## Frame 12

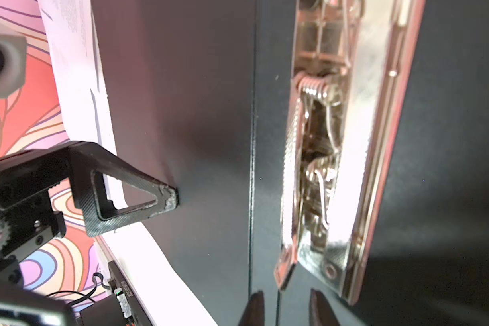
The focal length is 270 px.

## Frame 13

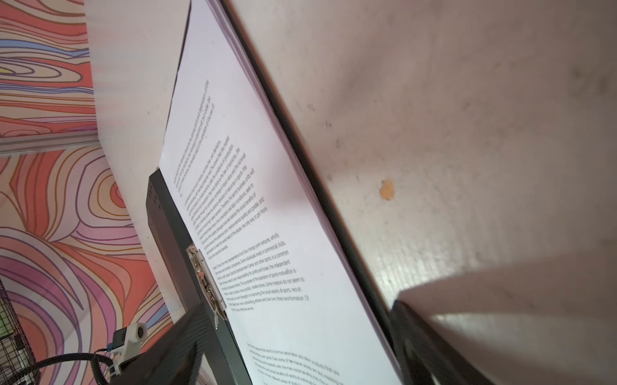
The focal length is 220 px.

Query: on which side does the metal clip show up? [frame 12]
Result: right
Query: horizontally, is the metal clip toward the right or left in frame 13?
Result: left
